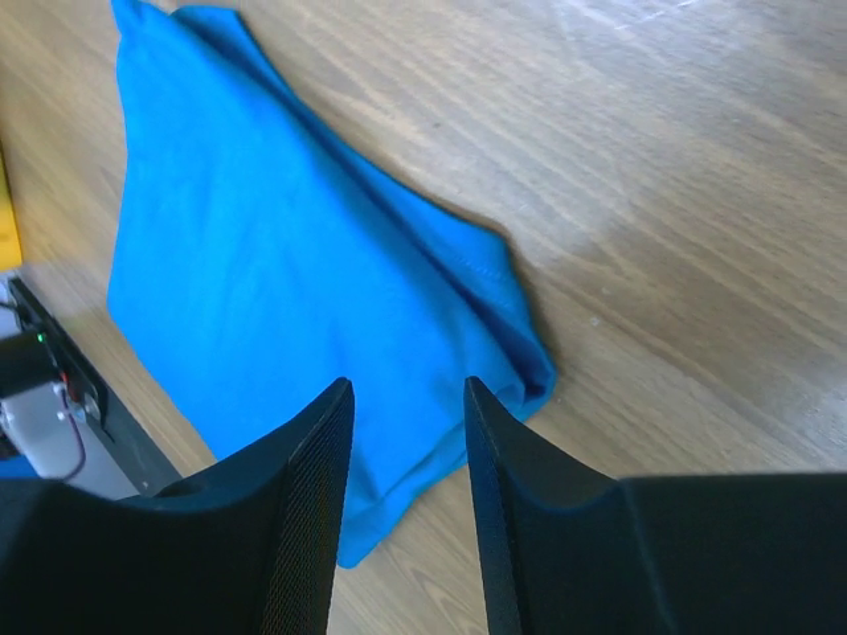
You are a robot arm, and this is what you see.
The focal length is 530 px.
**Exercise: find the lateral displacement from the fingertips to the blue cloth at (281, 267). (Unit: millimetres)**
Left 58 millimetres.

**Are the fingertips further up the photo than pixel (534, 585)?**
Yes.

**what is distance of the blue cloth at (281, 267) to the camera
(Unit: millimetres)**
~230 millimetres.

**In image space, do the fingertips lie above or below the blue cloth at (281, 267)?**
Below.

